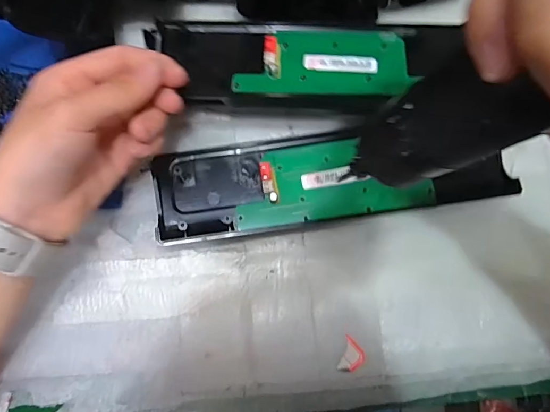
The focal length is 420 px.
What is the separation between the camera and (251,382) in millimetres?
281

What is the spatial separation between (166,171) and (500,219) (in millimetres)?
238

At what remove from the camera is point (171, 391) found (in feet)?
0.919

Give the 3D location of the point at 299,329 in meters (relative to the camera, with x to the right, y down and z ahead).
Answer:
(0.016, 0.084, 0.289)

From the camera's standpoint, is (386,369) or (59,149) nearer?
(59,149)

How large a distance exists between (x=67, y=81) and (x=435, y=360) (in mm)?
288

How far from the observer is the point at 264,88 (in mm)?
288

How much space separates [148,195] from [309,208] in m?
0.116

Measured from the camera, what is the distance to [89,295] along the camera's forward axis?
0.283 m

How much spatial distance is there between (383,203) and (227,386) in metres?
0.164

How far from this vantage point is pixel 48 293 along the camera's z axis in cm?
28.2

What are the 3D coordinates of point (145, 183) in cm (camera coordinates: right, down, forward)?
(-9.5, -1.6, 30.6)

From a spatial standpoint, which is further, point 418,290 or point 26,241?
point 418,290

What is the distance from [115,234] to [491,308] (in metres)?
0.268

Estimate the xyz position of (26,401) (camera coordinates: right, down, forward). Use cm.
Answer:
(-16.8, 13.2, 27.7)

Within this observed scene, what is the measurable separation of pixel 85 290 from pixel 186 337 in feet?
0.251

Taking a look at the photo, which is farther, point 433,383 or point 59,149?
point 433,383

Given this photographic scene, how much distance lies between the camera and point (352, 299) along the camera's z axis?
0.298 meters

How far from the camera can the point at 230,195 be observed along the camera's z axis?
1.002 feet

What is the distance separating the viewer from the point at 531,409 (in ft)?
2.920

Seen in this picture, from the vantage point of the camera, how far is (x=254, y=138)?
31.8cm
